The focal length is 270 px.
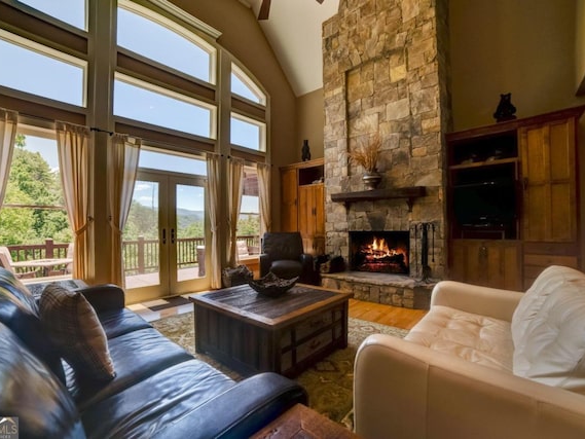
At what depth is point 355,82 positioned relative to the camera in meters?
4.81

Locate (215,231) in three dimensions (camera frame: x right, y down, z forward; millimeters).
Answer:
(-1405, 225, 4791)

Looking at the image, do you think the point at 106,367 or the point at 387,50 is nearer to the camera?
the point at 106,367

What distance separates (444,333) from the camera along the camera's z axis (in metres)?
1.70

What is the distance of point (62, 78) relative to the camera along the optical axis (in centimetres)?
331

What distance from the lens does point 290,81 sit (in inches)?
251

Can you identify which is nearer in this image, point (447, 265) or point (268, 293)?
point (268, 293)

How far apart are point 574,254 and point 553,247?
0.19 meters

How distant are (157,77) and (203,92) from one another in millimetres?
756

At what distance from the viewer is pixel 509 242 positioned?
371 centimetres

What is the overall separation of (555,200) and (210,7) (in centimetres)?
603

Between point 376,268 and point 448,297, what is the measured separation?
247 cm

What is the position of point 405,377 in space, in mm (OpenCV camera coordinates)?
(448, 632, 1091)

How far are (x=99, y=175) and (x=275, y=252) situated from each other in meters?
2.93

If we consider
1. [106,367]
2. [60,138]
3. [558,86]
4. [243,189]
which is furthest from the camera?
[243,189]

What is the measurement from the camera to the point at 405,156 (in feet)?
14.0

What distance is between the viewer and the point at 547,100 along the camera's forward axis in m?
3.84

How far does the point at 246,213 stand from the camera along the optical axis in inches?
224

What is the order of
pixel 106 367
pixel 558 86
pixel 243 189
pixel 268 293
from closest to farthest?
1. pixel 106 367
2. pixel 268 293
3. pixel 558 86
4. pixel 243 189

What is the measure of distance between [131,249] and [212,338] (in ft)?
8.26

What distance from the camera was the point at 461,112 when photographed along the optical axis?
14.7 feet

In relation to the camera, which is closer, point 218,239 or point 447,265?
point 447,265

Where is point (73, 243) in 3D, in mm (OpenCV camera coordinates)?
(-2798, 303, 3304)
